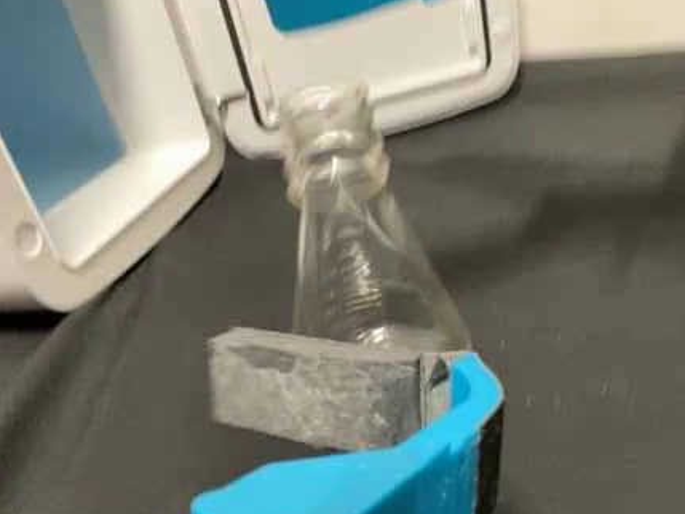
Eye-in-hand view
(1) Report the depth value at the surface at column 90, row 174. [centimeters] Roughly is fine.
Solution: That's 59 cm.
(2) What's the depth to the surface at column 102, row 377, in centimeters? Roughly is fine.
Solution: It's roughly 38 cm from the lens.
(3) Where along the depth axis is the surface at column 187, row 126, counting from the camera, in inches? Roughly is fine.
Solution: Somewhere near 24 in.
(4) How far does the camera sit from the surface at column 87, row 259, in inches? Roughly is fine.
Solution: Approximately 18 in.
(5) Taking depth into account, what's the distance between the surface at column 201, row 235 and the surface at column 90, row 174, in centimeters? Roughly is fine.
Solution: Looks like 13 cm.
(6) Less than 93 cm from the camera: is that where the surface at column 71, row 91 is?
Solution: yes
